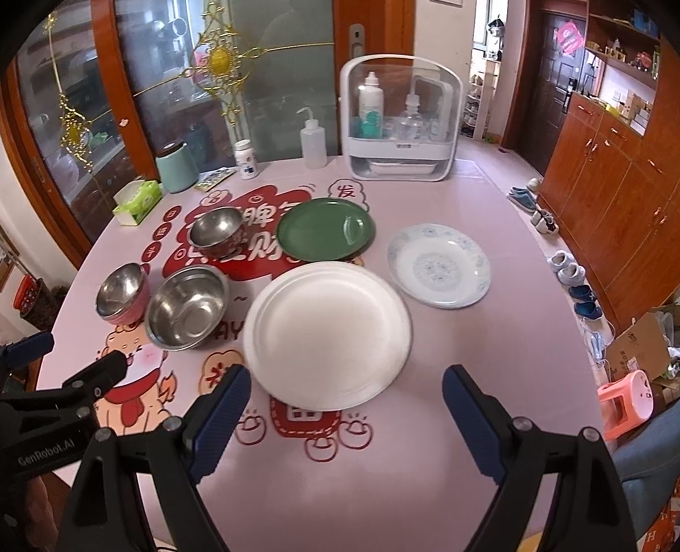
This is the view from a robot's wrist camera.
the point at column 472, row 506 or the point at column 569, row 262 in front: the point at column 472, row 506
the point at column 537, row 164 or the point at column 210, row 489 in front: the point at column 210, row 489
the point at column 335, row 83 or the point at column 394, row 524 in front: the point at column 394, row 524
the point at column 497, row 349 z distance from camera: 13.3 in
